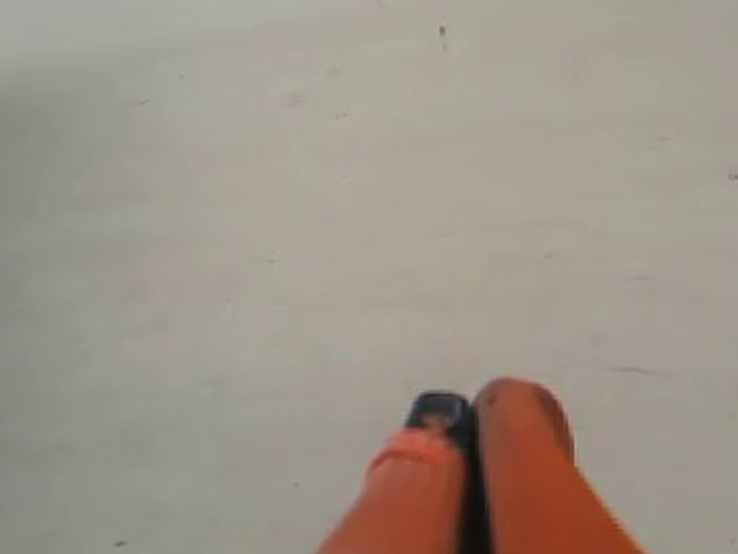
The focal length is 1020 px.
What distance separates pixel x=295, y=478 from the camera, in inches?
Close to 12.9 in.
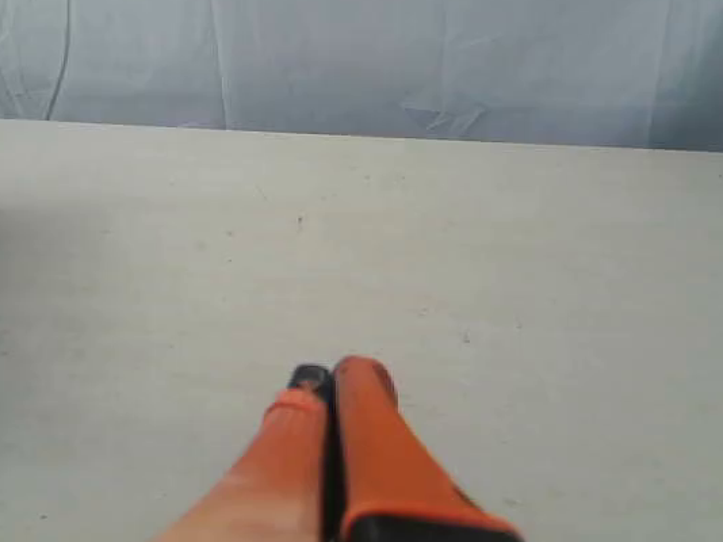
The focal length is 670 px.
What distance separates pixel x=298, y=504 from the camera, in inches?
Close to 2.9 in.
